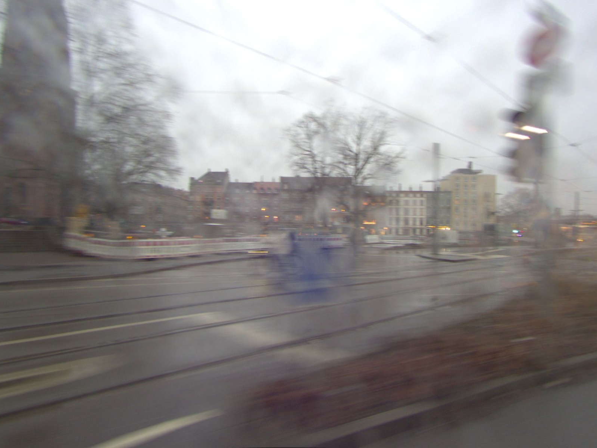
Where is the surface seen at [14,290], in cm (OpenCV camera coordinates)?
(-644, 144, 811)

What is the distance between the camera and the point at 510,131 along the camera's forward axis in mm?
5859

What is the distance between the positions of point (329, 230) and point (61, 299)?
22.6 m

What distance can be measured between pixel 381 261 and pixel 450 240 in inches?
1870

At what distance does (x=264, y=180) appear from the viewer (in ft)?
94.2

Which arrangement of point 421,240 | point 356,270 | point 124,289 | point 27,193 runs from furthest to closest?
point 27,193
point 421,240
point 124,289
point 356,270

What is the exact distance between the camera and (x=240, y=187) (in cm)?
2565

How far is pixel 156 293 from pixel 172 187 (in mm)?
5765

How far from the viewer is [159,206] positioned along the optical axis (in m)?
20.4

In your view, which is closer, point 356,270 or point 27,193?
point 356,270

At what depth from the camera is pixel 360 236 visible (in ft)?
9.28

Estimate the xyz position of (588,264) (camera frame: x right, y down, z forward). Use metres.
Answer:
(6.05, 0.81, 7.86)

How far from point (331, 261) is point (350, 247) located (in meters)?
0.24

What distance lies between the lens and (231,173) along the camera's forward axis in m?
25.1

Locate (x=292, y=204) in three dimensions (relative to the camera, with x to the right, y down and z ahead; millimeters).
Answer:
(-56, -159, 3132)

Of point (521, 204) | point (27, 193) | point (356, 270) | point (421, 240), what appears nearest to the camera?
point (356, 270)

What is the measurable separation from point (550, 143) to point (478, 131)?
100cm

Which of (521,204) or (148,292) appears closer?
(521,204)

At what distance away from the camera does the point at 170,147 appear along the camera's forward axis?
120 ft

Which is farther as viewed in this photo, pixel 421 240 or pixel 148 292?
pixel 421 240

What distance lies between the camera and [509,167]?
19.3 ft

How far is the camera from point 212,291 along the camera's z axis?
24.9m

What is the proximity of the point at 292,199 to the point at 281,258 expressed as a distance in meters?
0.48
